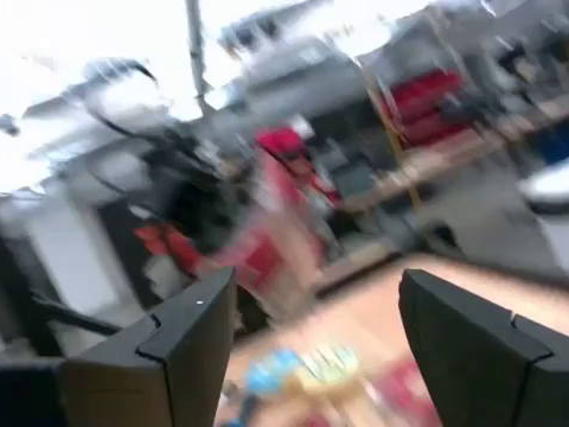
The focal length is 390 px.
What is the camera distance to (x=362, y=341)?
1.843 ft

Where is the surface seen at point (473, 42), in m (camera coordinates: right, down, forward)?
(2.007, -1.820, 4.076)

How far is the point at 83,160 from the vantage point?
12.235ft

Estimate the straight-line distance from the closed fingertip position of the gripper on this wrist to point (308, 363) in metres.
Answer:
0.430

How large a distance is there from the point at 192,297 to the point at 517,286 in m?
0.568

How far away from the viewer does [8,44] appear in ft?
10.152

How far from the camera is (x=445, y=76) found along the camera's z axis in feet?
13.221

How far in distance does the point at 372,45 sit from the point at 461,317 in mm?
4407

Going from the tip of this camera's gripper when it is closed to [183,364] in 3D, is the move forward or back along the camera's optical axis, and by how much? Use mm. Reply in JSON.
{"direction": "back", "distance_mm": 45}

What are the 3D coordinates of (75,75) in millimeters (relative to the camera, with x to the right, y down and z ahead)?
(-1871, -1233, 3380)

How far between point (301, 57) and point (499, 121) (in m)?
1.941

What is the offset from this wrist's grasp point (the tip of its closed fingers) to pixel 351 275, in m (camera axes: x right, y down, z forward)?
(0.129, 0.109, 0.683)

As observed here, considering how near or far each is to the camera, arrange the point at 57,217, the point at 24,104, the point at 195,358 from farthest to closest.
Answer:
the point at 57,217
the point at 24,104
the point at 195,358

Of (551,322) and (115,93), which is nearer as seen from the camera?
(551,322)

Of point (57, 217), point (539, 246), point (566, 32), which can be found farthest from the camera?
point (566, 32)

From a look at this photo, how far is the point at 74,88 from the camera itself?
11.590 feet

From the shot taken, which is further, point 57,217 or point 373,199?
point 57,217

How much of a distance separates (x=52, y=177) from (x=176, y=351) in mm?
4290

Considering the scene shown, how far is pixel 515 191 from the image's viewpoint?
3.710m

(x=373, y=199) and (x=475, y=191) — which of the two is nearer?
(x=373, y=199)

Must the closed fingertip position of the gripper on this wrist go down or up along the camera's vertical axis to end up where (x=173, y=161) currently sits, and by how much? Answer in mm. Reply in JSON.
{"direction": "up", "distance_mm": 74}

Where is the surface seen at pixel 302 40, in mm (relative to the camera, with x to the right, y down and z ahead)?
(180, -1712, 3806)

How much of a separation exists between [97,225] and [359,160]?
2.768m

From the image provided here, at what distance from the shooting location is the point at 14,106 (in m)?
3.309

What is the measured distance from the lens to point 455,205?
405.1cm

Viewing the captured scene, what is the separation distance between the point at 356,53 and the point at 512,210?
211.3 centimetres

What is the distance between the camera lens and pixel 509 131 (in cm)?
253.2
